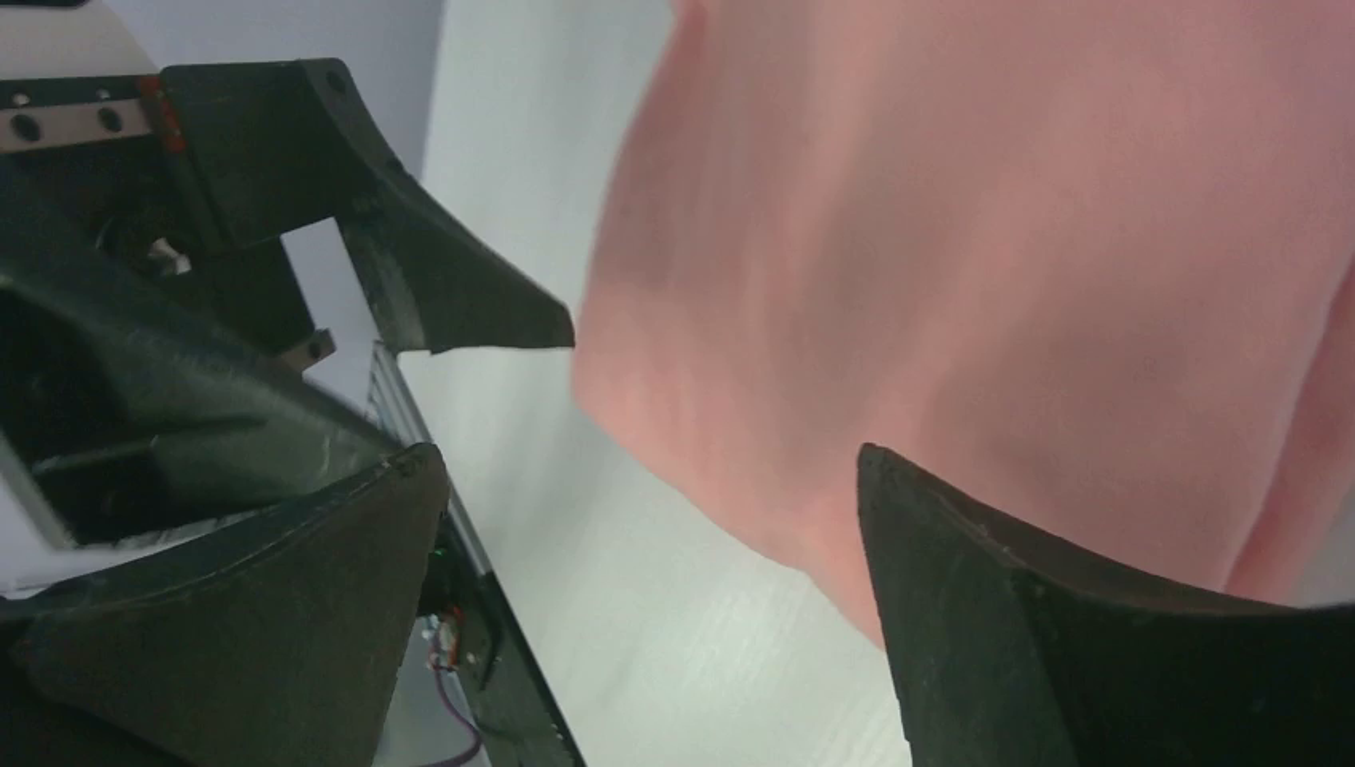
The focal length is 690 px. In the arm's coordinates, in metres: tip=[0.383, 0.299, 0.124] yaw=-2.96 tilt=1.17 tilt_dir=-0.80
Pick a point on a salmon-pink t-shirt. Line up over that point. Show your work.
Salmon-pink t-shirt: pixel (975, 238)
Going straight down, the gripper lands at: (912, 435)
Gap right in the picture ≈ 0.022 m
Gap up in the picture ≈ 0.056 m
Picture right, in the arm's axes = (cos(yaw), sin(yaw)) = (cos(-2.96), sin(-2.96)) = (-0.984, -0.181)
Picture up, in the arm's axes = (-sin(yaw), cos(yaw)) = (0.181, -0.984)
Move = gap right × picture right + gap up × picture up = 0.022 × (-0.984, -0.181) + 0.056 × (0.181, -0.984) = (-0.012, -0.059) m
Goal = tip + move = (0.383, 0.299) + (-0.012, -0.059) = (0.371, 0.240) m
Distance to move = √((-0.012)² + (-0.059)²) = 0.060 m
Lined up before moving (within 0.02 m)? 0.060 ≥ 0.02, so no
